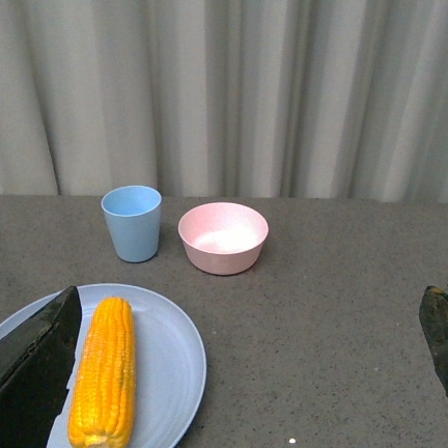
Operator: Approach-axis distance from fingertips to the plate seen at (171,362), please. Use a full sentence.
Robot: The gripper's remaining advance to be level with the plate is 197 mm.
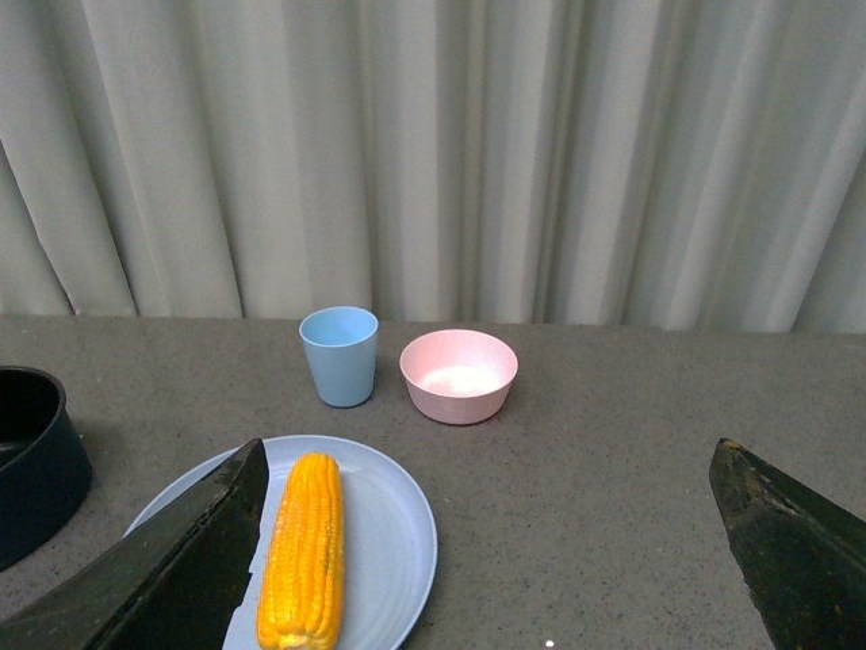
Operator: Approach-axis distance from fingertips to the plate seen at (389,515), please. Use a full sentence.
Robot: The gripper's remaining advance to be level with the plate is 218 mm.
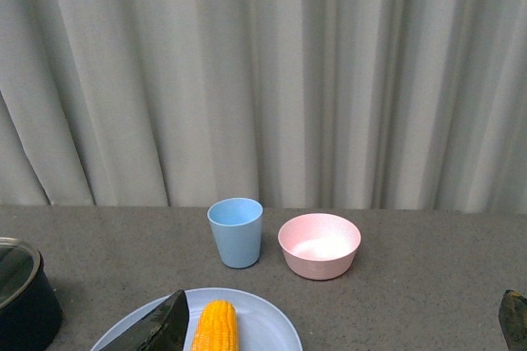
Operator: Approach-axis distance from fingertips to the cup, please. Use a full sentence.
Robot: The gripper's remaining advance to be level with the cup is 354 mm.
